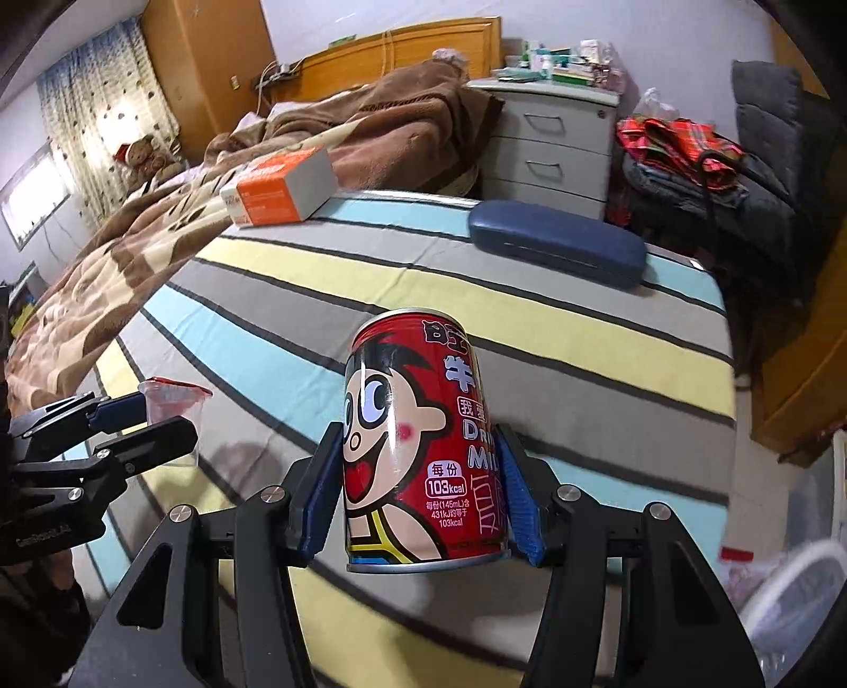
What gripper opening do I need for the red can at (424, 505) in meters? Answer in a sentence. I'd estimate 0.046 m.
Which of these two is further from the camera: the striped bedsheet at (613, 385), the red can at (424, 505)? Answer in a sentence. I'd go with the striped bedsheet.
